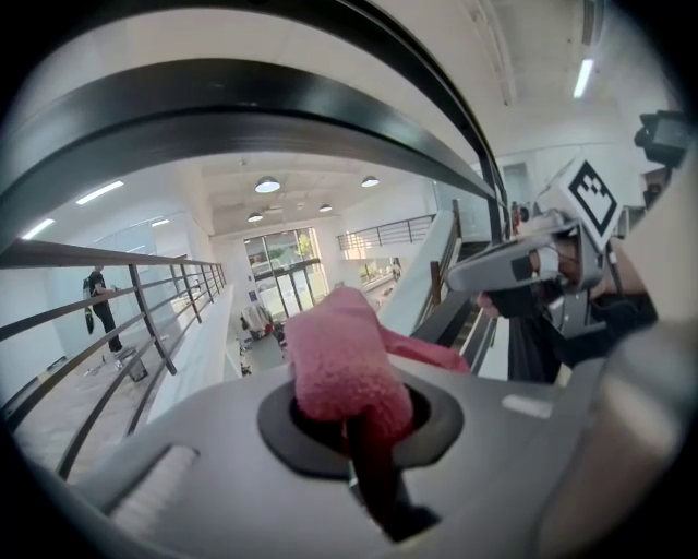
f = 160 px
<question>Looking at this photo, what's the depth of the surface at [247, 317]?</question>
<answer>5.892 m</answer>
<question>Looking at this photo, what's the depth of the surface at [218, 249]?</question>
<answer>5.319 m</answer>
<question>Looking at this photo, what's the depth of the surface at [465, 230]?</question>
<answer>4.291 m</answer>
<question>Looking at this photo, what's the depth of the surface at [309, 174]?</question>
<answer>4.894 m</answer>
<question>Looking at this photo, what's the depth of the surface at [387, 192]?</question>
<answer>5.764 m</answer>
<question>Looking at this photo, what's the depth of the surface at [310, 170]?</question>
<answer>4.664 m</answer>
